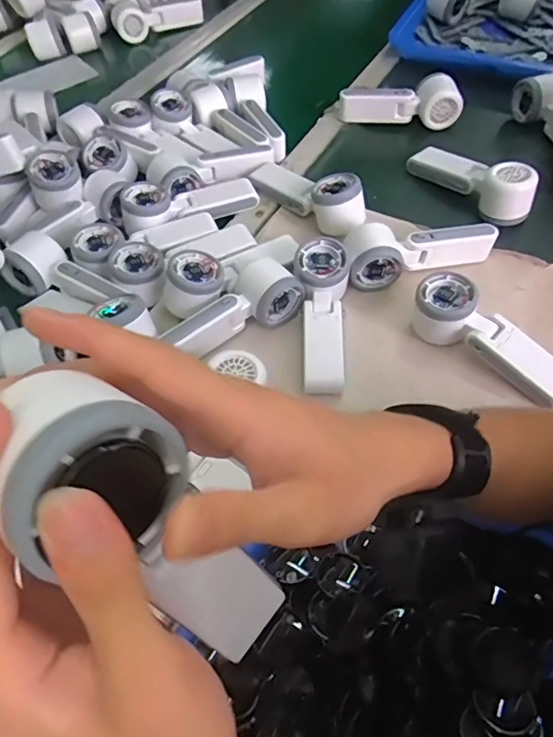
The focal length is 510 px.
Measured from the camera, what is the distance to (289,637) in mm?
369

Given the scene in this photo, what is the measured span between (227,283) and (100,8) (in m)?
0.722

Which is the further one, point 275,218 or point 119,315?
point 275,218

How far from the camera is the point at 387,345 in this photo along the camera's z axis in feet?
1.740

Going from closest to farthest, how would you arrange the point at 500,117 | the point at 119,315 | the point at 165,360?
the point at 165,360 → the point at 119,315 → the point at 500,117

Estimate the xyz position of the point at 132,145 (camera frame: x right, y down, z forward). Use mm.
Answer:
(-190, -294, 676)

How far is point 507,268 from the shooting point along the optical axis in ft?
1.902

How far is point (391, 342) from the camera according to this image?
1.746 feet

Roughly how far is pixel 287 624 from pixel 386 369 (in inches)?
9.98

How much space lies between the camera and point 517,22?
34.33 inches

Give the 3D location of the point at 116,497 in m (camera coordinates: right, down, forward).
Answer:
(-0.053, 0.043, 0.171)

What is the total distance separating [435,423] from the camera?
0.912 ft

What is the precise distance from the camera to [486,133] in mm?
756

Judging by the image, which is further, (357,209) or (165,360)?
(357,209)

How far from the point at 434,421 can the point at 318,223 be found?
39.6 centimetres

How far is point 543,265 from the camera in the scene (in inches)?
22.89

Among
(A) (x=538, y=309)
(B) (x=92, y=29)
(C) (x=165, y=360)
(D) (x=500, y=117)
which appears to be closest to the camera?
(C) (x=165, y=360)

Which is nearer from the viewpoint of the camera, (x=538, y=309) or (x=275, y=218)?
(x=538, y=309)

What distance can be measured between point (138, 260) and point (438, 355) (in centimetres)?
33.2

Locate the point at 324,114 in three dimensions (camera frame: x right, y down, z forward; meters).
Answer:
(0.072, -0.377, 0.762)

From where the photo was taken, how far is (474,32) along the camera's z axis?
2.704 feet

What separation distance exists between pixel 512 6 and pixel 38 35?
811 mm

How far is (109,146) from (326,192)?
0.962 feet
